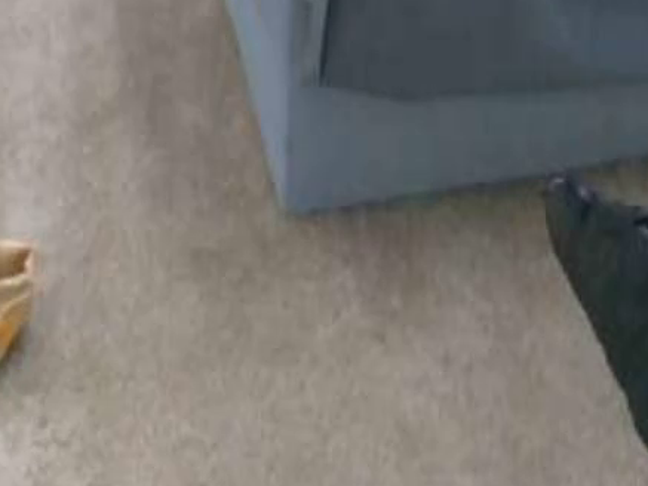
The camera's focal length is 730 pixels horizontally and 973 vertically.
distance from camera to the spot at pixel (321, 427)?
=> about 0.522 m
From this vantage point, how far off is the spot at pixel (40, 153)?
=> about 0.638 m
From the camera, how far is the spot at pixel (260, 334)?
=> about 0.557 m
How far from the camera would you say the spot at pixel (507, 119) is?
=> about 0.595 m
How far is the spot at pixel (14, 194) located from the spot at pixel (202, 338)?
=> about 0.209 m
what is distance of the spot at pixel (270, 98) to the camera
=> about 0.588 m
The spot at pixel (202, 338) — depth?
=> about 0.550 m
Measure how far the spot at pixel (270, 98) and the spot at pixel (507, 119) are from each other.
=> about 0.185 m
